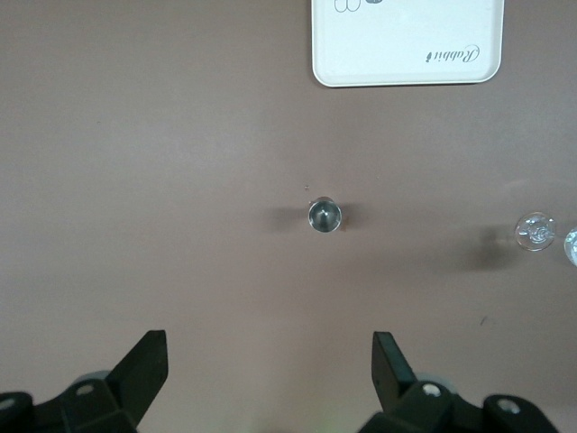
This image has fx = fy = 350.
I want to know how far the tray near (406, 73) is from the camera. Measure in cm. about 58.3 cm
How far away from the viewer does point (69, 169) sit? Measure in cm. about 63.0 cm
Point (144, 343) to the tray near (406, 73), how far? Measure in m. about 0.587 m
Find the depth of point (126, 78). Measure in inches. about 23.8 in
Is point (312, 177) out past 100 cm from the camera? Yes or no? no
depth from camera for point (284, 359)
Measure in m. about 0.666 m
